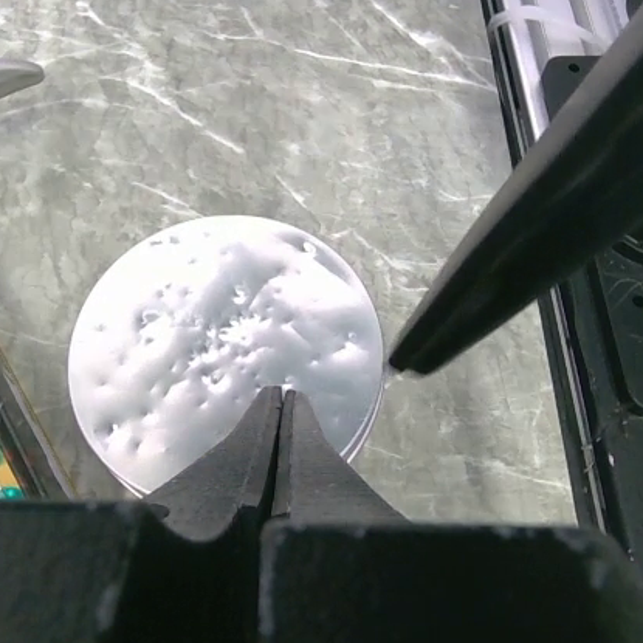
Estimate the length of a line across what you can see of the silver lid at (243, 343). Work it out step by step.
Physical span: about 8.3 cm
Endpoints: (68, 372), (379, 322)
Apparent span = sqrt((379 - 68)^2 + (372 - 322)^2) = 315 px
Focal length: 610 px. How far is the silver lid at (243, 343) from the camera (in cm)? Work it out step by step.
Distance from the camera = focal length * physical span / apparent span = 610 * 8.3 / 315 = 16.1 cm
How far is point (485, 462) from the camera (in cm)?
24.8
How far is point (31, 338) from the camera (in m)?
0.271
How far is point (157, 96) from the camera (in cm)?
32.9
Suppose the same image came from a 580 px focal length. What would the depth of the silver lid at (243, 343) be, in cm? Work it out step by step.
Distance from the camera = focal length * physical span / apparent span = 580 * 8.3 / 315 = 15.3 cm
